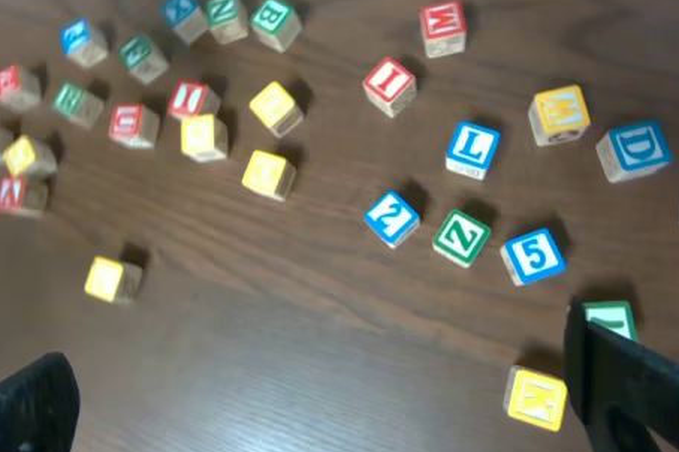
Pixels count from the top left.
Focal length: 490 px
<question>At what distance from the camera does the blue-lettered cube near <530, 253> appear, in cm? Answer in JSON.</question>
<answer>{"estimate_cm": 32}</answer>
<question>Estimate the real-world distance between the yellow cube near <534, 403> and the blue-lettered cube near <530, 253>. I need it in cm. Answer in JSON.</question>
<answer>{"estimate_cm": 9}</answer>
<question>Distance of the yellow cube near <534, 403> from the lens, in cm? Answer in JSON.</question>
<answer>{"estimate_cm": 30}</answer>
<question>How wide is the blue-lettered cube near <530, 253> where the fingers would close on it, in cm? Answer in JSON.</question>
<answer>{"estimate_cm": 3}</answer>
